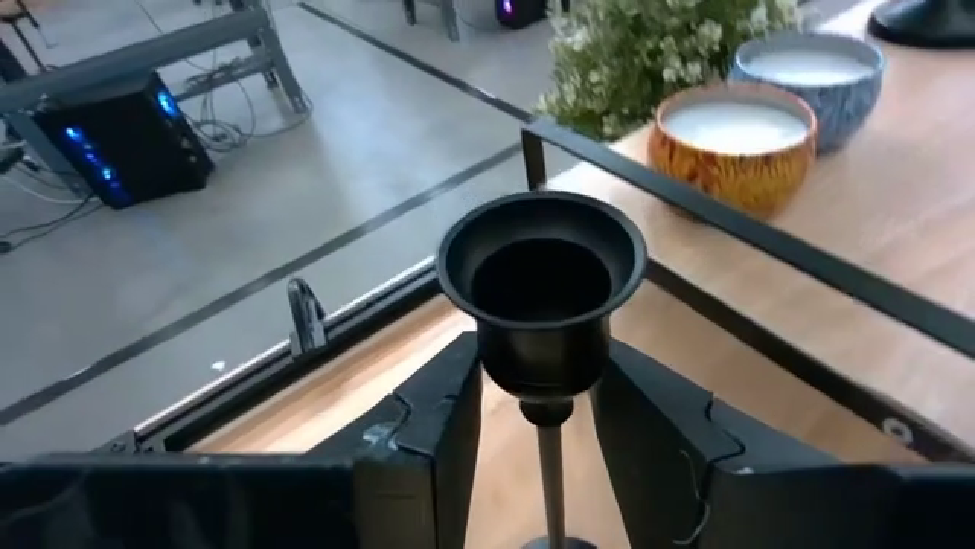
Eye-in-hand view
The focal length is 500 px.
> To reach the blue-patterned candle tin @ (841, 93) from the image centre, should the gripper move towards or away from the image's right edge?
towards
> Which image direction, left or right, takes a centred tool toward the orange-rimmed cup?
right
